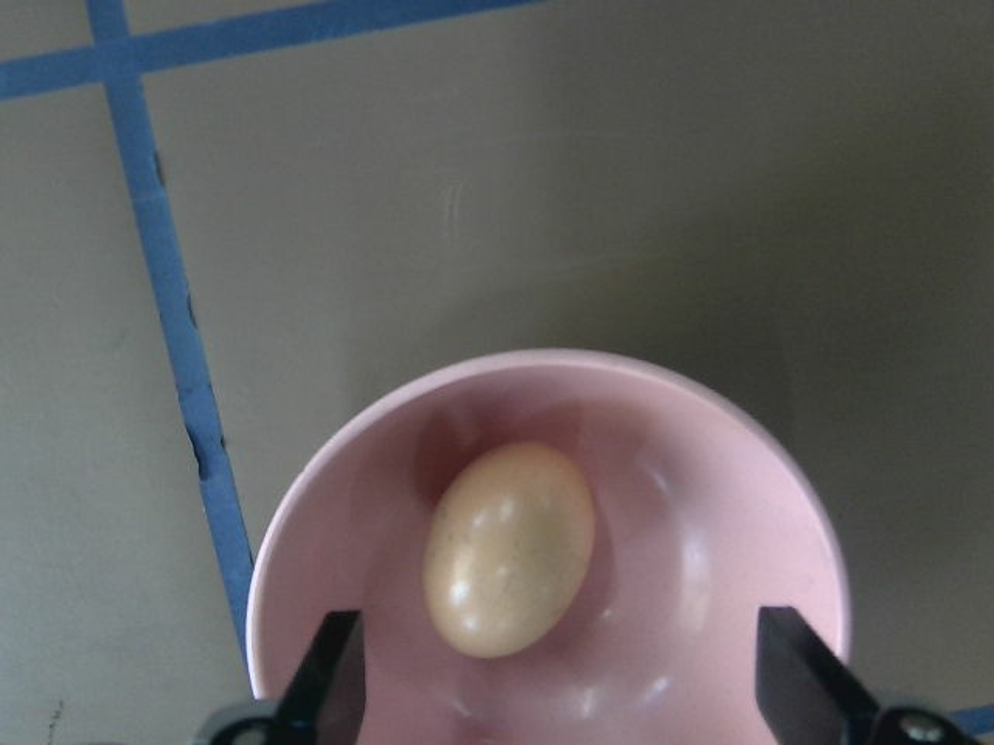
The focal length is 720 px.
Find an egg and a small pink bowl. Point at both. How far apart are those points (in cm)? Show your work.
Egg: at (508, 547), depth ≈ 17.9 cm
Small pink bowl: at (712, 526), depth ≈ 18.8 cm
Gap in the image plane ≈ 5.3 cm
Depth gap = 18.8 − 17.9 = 0.9 cm
Straight-line distance = √(gap in the image plane² + depth gap²) = √(5.3² + 0.9²) = 5.4 cm
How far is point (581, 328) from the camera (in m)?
0.20
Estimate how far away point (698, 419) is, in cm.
16.1
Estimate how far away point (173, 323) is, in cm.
20.1
